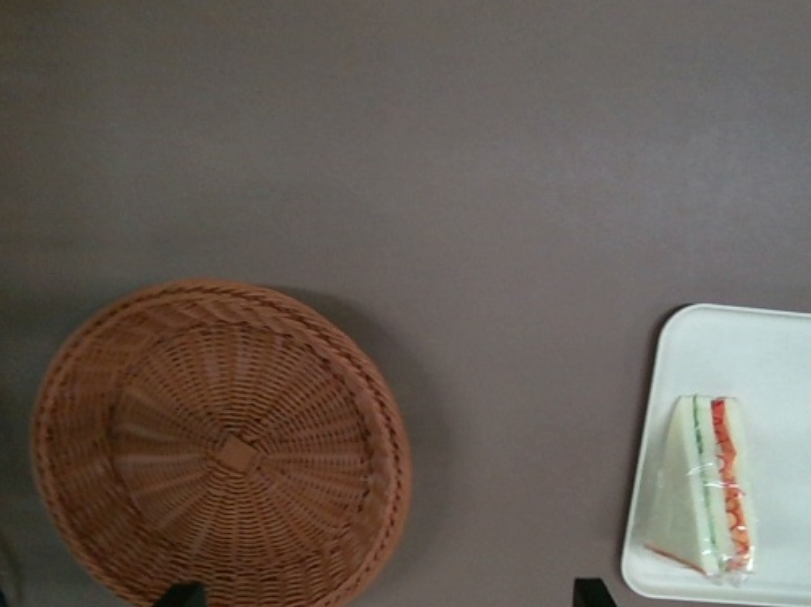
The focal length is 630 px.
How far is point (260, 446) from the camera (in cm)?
51.3
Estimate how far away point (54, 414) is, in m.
0.471
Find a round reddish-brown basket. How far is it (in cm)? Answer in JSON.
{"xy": [220, 444], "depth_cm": 51.7}
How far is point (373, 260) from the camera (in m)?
0.495
